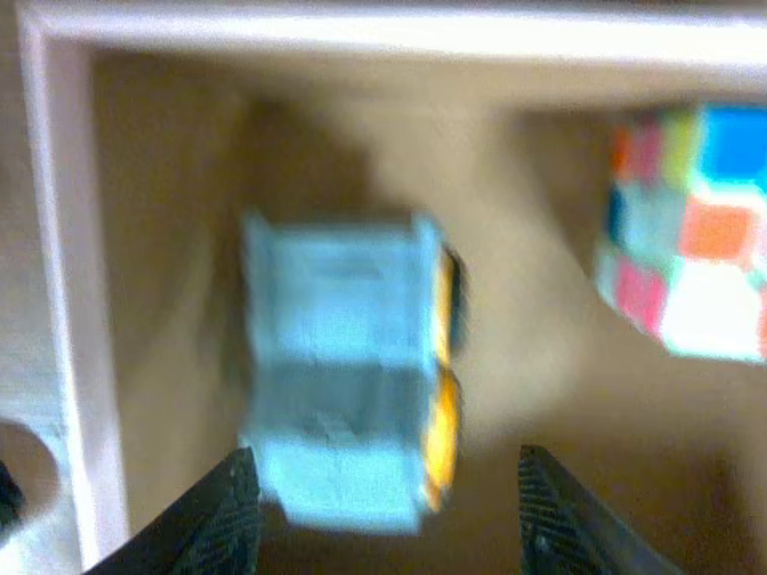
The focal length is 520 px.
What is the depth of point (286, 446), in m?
0.127
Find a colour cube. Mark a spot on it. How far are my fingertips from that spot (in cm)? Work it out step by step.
Where the fingertips would meet: pixel (373, 476), depth ~ 9.5 cm
Colour cube: pixel (742, 262), depth ~ 12.2 cm
Forward = object depth - fingertip depth = 12.2 - 9.5 = 2.7 cm
Right of the fingertips ~ 8.7 cm
Down from the fingertips ~ -4.0 cm
Total distance = sqrt(forward**2 + right**2 + down**2) = sqrt(2.7**2 + 8.7**2 + (-4.0)**2) = 9.9 cm
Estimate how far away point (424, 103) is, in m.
0.173
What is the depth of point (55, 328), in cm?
21.3
